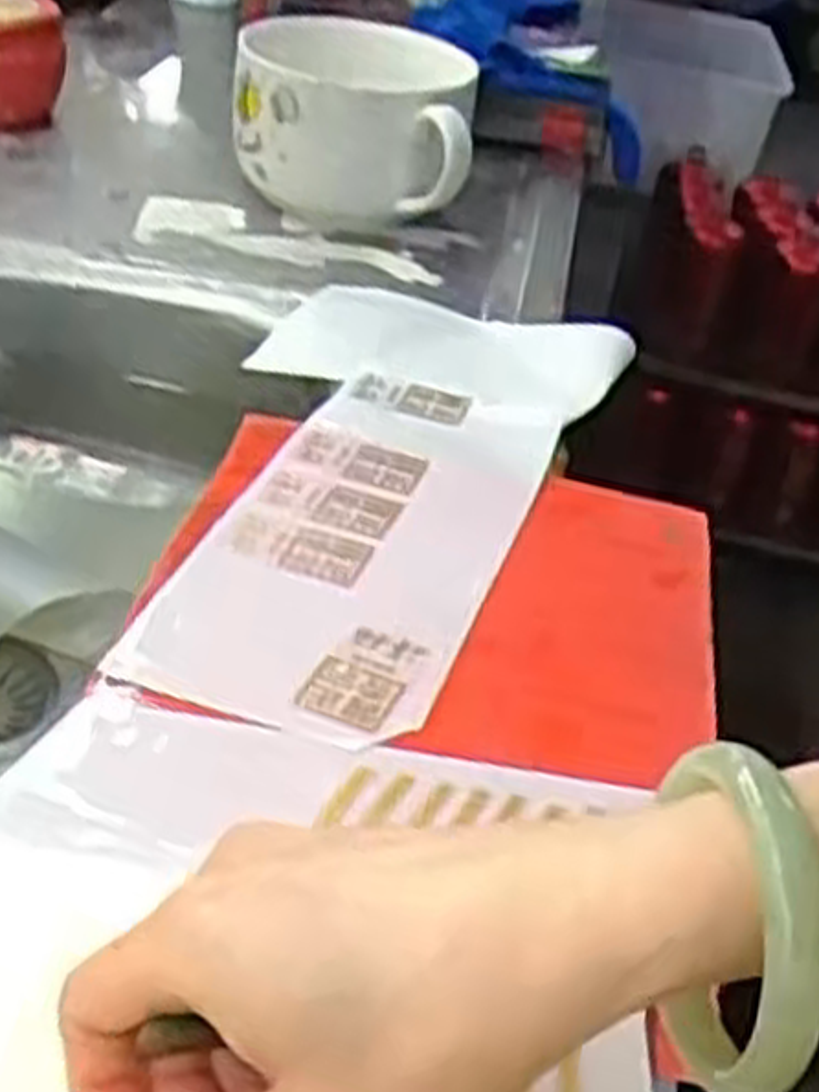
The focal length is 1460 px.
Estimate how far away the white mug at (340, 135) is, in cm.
89.7
